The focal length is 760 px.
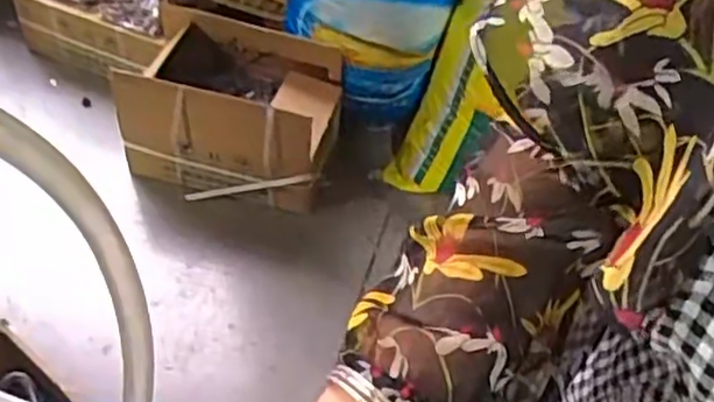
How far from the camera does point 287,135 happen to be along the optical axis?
1.363 meters

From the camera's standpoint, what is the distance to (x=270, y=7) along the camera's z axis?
1707 millimetres

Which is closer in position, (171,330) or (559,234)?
(559,234)

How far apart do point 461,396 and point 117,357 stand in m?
1.088

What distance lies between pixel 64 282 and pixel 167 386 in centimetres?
32.9

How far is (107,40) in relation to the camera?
165.6 cm

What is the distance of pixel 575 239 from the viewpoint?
0.327 meters

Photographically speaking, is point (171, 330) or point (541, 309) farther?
point (171, 330)

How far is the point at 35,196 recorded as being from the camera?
1525 mm

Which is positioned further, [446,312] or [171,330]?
[171,330]

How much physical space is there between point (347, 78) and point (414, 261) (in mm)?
1187

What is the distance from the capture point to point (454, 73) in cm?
140.2

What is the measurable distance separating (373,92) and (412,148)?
0.138m

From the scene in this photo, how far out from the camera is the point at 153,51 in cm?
162.4

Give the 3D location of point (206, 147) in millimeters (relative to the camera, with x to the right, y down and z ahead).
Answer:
(-277, -99, 1414)

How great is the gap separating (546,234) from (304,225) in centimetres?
118.3

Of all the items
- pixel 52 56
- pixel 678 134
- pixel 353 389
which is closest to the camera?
pixel 678 134

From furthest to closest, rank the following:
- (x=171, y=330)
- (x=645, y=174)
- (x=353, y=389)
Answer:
(x=171, y=330) → (x=353, y=389) → (x=645, y=174)

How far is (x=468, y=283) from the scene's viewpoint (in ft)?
1.077

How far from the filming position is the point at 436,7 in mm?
1410

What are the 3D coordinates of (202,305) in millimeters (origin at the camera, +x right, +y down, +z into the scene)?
(-274, 186, 1361)

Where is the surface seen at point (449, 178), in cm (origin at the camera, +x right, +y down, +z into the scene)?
(18.5, -4.5, 151.1)

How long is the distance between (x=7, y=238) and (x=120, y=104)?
16.48 inches
